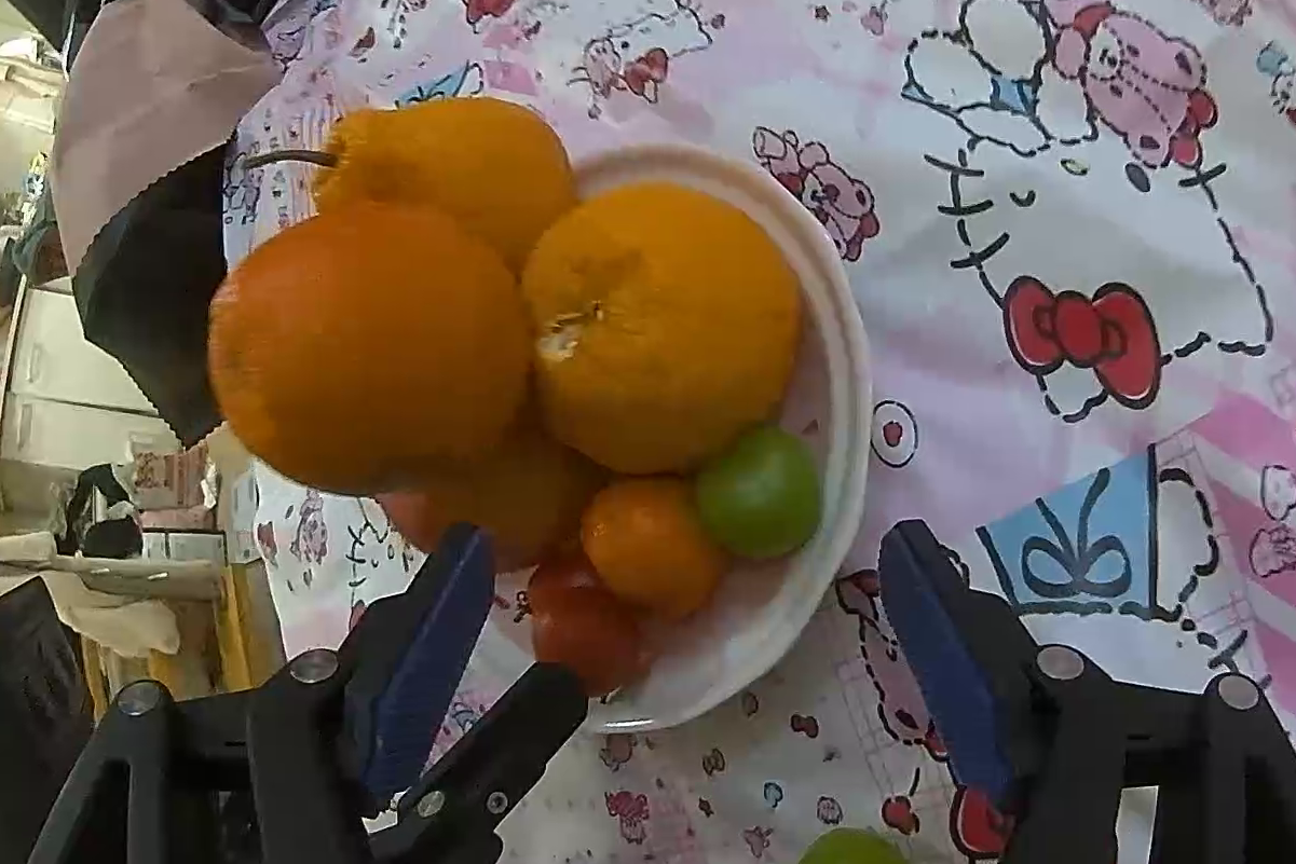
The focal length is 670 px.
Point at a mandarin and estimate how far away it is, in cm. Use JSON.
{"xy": [660, 302], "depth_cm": 15.7}
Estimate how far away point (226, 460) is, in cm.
174.4
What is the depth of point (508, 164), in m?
0.19
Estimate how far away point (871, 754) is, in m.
0.16
